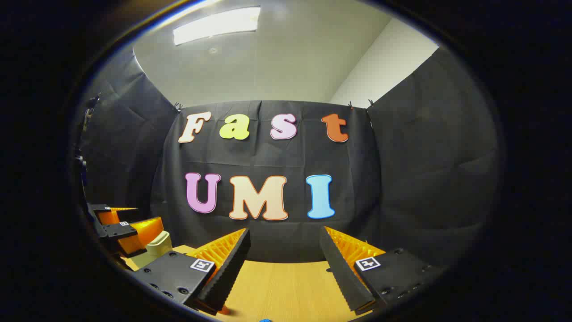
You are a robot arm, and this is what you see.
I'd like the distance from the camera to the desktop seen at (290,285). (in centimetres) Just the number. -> 48.6
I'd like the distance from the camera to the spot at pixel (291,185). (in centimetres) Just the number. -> 83.9
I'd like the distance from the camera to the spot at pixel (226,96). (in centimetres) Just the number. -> 216.7
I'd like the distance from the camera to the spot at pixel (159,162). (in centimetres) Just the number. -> 95.7
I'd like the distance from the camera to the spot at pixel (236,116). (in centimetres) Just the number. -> 106.8
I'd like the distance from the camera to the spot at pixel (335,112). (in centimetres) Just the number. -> 107.8
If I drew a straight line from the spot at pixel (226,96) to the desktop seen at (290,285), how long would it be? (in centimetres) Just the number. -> 294.5
